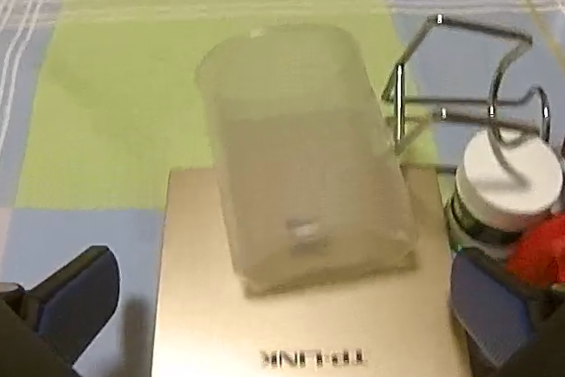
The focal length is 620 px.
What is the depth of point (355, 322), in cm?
16.2
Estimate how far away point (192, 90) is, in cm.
23.3
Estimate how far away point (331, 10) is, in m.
0.27
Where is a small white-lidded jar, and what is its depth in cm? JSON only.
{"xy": [506, 189], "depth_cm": 16.5}
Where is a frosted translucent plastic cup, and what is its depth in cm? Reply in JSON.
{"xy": [316, 204], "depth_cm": 16.4}
